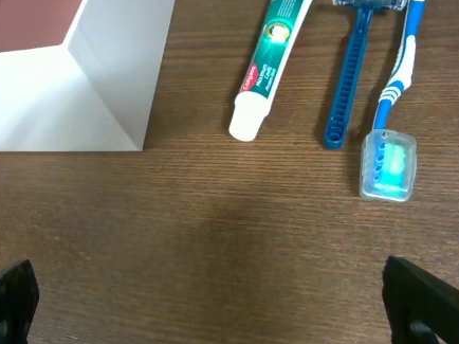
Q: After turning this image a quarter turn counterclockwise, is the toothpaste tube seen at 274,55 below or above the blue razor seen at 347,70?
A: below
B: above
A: A
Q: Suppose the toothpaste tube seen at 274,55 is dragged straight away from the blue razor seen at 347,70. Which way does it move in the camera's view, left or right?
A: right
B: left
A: B
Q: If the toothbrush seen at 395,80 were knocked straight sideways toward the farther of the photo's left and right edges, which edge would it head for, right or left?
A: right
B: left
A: B
